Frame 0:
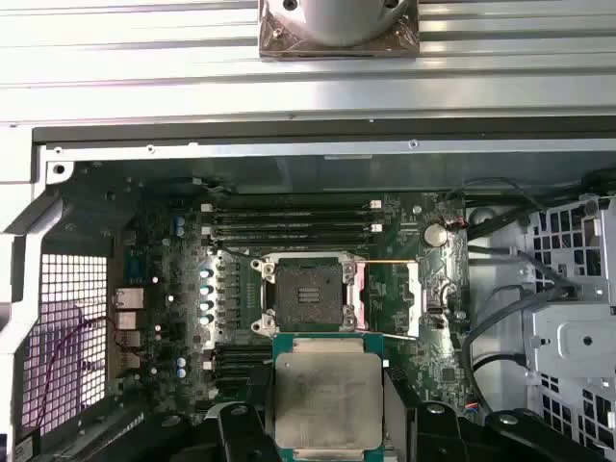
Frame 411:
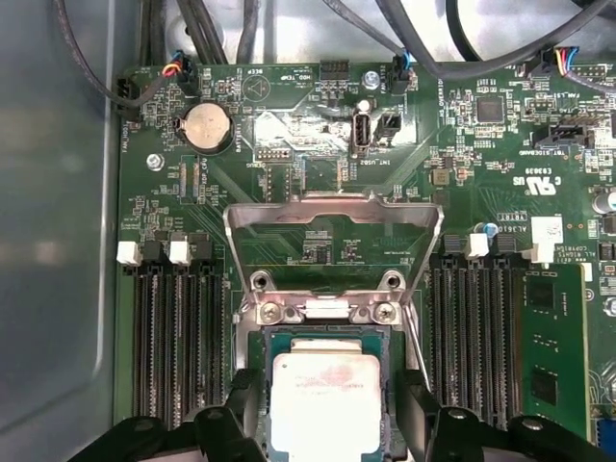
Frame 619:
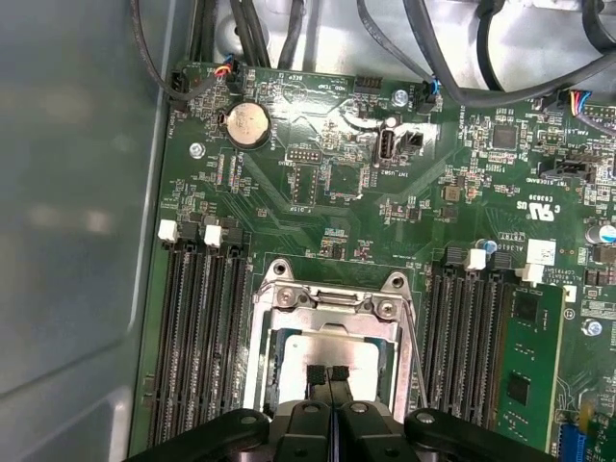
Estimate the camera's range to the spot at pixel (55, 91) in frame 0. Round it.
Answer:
The camera is 38 centimeters from the spot at pixel (55, 91) in frame 0.
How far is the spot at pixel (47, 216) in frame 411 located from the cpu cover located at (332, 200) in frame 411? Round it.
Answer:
That's roughly 10 centimeters.
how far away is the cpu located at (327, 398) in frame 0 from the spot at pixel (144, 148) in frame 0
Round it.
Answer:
I'd say 15 centimeters.
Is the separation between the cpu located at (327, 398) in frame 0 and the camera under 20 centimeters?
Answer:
yes
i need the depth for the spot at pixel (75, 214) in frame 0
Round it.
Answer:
23 centimeters or so.
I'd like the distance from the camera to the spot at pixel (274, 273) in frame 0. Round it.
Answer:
Roughly 34 centimeters.
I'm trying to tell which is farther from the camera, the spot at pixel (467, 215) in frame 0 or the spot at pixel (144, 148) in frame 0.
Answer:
The spot at pixel (467, 215) in frame 0.
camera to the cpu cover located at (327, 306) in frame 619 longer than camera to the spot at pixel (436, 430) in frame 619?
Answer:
yes
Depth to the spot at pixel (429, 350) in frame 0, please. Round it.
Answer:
That's 33 centimeters.
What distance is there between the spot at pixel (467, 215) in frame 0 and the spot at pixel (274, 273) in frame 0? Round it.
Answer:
It's about 19 centimeters.
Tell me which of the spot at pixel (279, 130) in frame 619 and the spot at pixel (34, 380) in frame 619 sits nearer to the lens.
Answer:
The closer one is the spot at pixel (34, 380) in frame 619.
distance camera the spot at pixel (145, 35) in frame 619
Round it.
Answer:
Maybe 16 centimeters.
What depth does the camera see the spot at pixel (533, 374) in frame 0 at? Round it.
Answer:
Depth: 34 centimeters.
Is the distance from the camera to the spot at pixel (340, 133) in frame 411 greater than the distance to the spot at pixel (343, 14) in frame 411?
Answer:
yes
